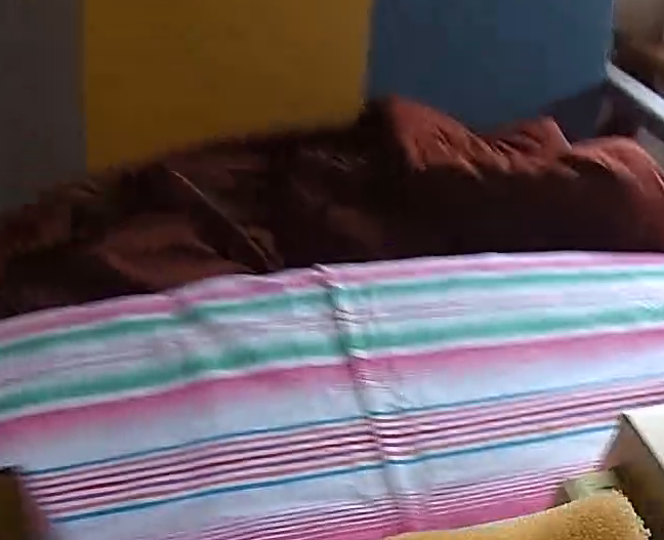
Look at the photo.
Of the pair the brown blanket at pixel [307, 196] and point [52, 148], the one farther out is point [52, 148].
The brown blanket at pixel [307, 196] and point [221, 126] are 9 inches apart.
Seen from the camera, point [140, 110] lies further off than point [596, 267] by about 15 inches.
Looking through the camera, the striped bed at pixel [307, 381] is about 13 inches away.
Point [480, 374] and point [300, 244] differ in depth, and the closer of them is point [480, 374].
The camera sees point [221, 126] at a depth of 33 inches.
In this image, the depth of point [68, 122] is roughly 31 inches.
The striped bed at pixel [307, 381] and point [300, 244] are 14 inches apart.
